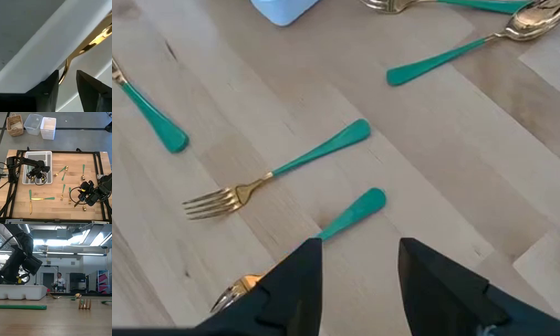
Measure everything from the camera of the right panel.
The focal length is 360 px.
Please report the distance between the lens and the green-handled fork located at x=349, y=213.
30.7 cm
